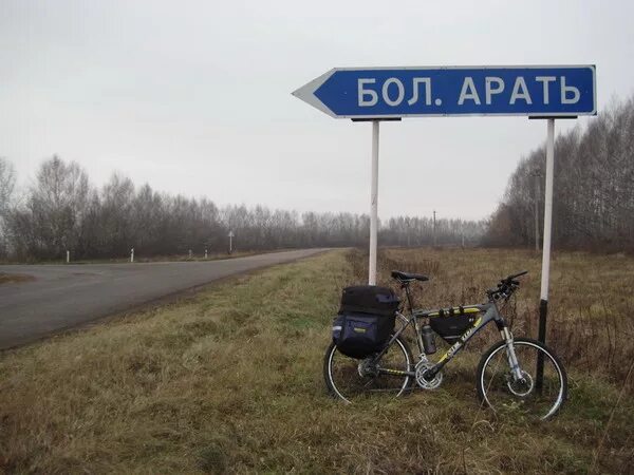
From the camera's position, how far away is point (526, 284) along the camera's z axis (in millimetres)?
15516

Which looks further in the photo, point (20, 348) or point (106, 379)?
point (20, 348)

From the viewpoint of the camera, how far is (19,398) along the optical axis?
12.8 ft

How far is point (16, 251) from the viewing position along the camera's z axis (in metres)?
44.9

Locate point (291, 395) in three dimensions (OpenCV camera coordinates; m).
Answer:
(-0.23, 1.42, 4.17)

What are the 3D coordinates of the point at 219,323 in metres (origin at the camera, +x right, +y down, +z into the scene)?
(-1.60, 1.41, 7.56)

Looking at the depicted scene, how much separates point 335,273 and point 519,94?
1269cm

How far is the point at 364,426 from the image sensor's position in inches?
131

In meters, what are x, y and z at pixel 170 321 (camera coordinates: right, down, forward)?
(-2.43, 1.40, 7.70)

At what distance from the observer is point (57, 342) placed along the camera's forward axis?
6.65m

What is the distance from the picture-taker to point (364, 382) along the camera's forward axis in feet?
13.6

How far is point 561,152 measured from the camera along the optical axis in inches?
2212

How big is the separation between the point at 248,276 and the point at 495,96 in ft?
46.9

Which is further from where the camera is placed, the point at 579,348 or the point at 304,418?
the point at 579,348

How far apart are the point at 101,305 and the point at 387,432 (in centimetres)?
911

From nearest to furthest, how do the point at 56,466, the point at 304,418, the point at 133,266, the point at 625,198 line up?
the point at 56,466, the point at 304,418, the point at 133,266, the point at 625,198

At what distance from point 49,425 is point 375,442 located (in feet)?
7.84

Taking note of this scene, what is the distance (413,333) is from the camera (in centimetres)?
427

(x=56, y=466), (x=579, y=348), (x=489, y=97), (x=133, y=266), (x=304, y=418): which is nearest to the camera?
(x=56, y=466)

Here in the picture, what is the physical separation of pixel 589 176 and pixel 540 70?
52.2 metres

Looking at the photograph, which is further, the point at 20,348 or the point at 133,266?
the point at 133,266

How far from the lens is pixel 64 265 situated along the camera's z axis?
28672 millimetres

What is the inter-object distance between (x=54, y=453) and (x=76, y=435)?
0.34 m
